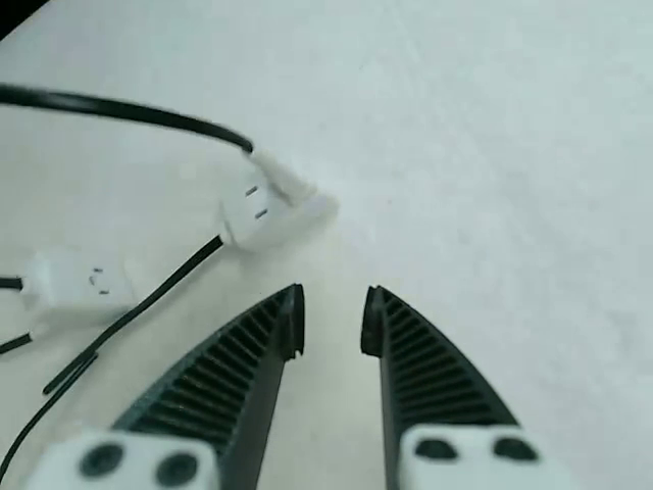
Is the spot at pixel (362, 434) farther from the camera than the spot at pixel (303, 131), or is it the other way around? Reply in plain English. The spot at pixel (303, 131) is further away.
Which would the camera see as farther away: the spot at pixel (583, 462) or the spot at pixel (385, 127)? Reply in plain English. It would be the spot at pixel (385, 127).
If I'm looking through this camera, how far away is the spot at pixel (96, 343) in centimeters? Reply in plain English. It's roughly 24.0 centimetres from the lens.
